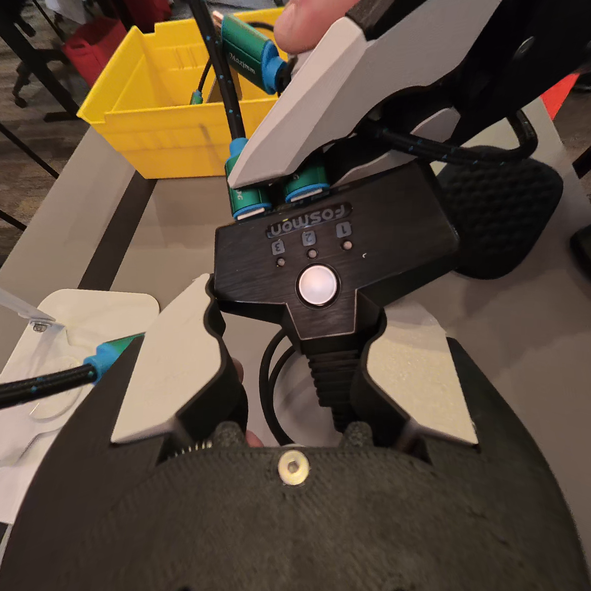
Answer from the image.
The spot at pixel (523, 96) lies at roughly 10.8 cm from the camera.
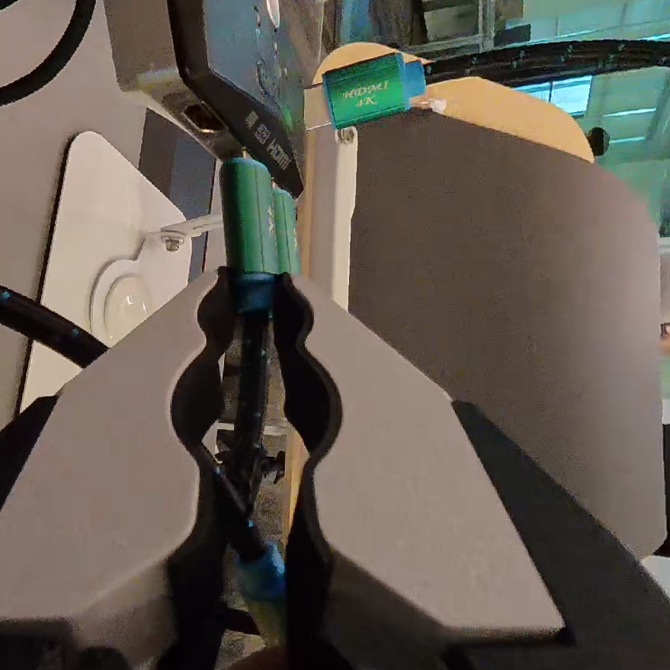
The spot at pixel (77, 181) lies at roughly 37.9 cm from the camera.
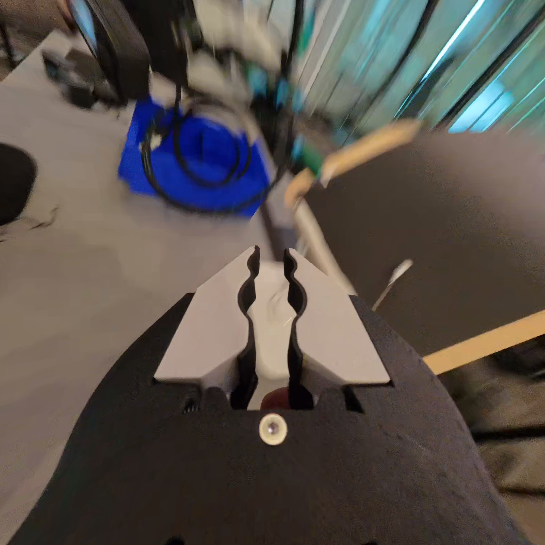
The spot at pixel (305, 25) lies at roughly 337.0 cm from the camera.
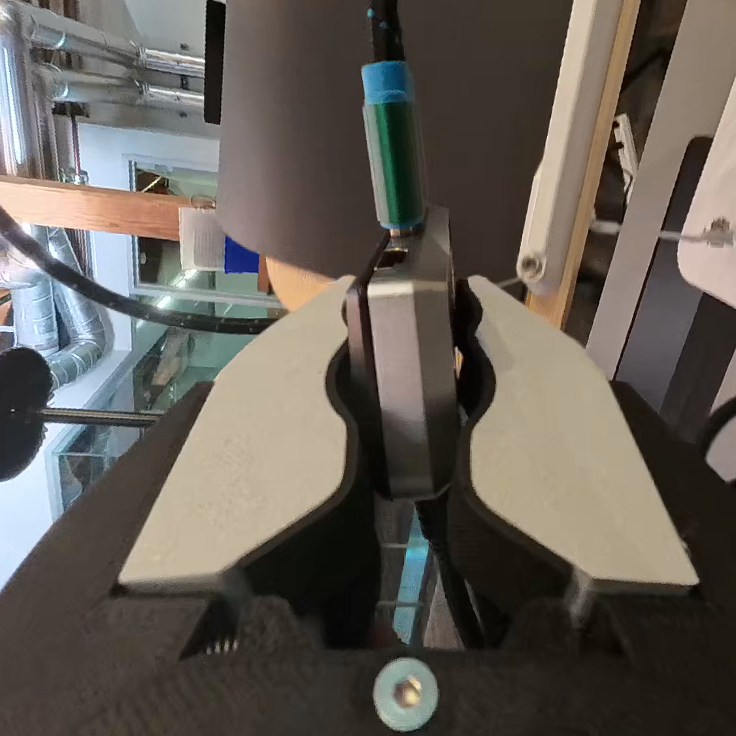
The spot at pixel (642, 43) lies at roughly 165.0 cm from the camera.
